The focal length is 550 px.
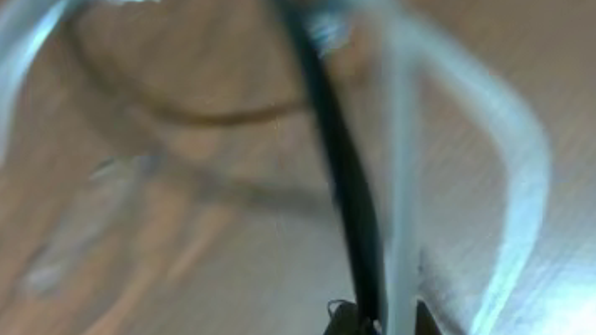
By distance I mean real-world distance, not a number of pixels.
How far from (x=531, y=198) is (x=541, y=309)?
1.91 inches

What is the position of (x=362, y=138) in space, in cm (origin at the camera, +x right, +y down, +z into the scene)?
(2.6, -1.2, 21.7)

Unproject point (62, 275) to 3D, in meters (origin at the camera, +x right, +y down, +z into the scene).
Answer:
(-0.100, 0.047, 0.252)

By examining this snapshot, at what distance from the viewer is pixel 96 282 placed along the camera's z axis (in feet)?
0.82

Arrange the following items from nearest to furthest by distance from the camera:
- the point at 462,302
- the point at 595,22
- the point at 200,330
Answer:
the point at 595,22 < the point at 462,302 < the point at 200,330

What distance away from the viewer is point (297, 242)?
231 mm

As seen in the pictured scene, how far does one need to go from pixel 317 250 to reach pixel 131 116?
94mm

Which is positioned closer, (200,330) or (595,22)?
(595,22)

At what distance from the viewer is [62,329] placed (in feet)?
0.84

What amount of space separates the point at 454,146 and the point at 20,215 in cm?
18.6

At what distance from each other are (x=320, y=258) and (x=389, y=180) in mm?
45

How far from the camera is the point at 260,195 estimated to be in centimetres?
23.0

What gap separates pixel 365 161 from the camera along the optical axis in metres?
0.22

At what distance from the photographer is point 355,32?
210mm

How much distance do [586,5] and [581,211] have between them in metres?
0.08

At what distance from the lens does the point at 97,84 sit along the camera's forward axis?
0.23 meters

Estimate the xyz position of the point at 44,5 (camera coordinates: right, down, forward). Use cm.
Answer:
(-10.0, -6.5, 23.1)

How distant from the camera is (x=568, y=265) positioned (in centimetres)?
21.2

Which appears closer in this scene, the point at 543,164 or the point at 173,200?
the point at 543,164

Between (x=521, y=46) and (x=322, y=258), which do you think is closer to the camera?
(x=521, y=46)

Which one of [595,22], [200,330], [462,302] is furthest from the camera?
[200,330]

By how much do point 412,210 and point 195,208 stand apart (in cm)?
9.1

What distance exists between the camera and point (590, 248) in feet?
0.69
